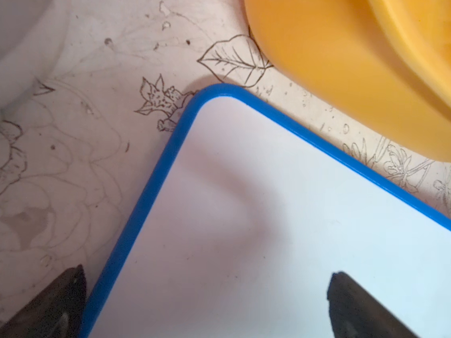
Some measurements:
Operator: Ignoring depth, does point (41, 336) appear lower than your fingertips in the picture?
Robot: yes
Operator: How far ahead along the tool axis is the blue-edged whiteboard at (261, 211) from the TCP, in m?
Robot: 0.041 m
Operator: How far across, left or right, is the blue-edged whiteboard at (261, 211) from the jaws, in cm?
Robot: 2.7 cm right
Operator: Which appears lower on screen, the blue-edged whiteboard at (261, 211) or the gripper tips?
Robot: the gripper tips
